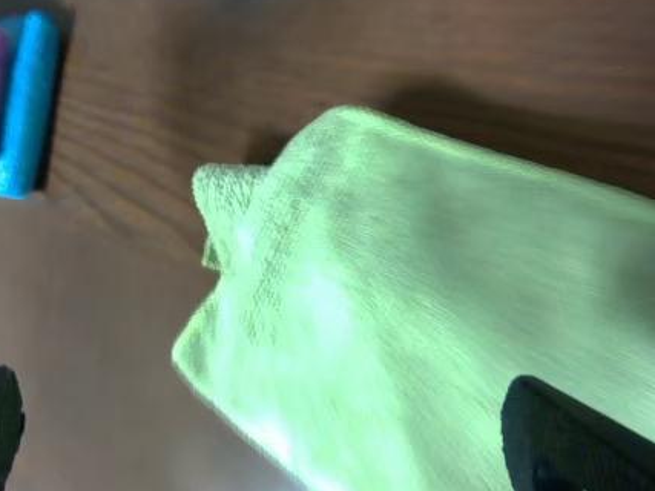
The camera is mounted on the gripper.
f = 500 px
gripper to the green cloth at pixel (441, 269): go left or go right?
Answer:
I'd say right.
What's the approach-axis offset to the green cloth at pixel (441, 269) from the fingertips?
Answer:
The green cloth at pixel (441, 269) is 4.9 cm ahead.
